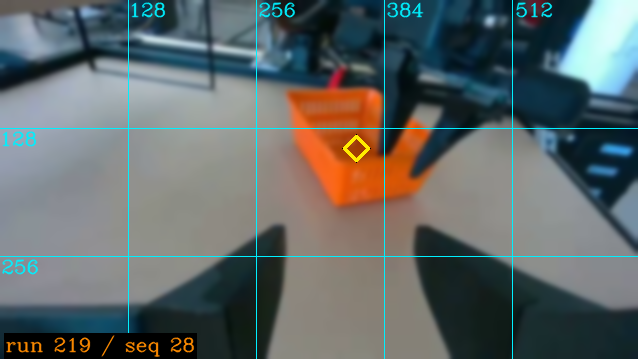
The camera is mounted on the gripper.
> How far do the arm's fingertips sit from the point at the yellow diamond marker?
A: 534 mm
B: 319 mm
B: 319 mm
